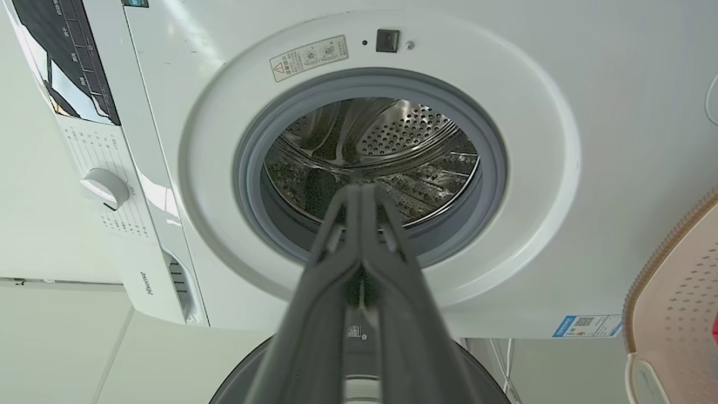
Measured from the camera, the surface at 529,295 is 67.5 cm away.
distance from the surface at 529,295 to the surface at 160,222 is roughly 54.8 cm
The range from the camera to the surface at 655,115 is 45.6 cm.
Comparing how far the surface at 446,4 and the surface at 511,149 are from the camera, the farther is the surface at 511,149.
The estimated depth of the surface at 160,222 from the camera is 55.5 cm.
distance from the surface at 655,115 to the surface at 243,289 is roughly 57.8 cm
